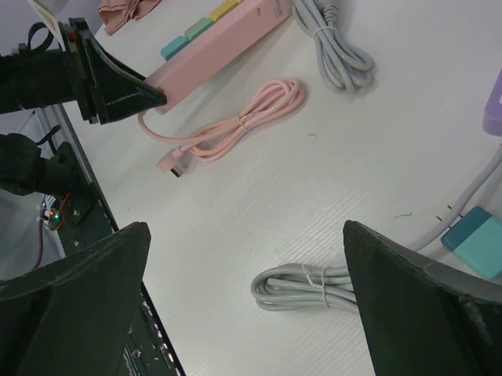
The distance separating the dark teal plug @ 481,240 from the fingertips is 8.5 inches.
